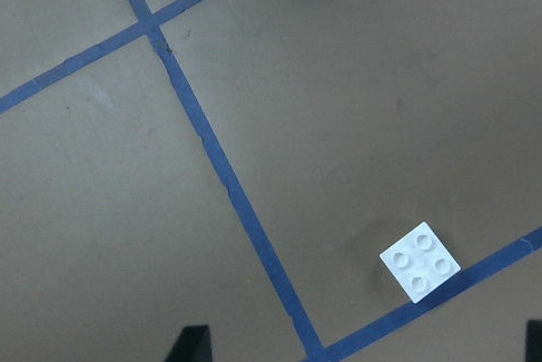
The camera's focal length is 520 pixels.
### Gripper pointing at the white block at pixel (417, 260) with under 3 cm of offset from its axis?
Nope

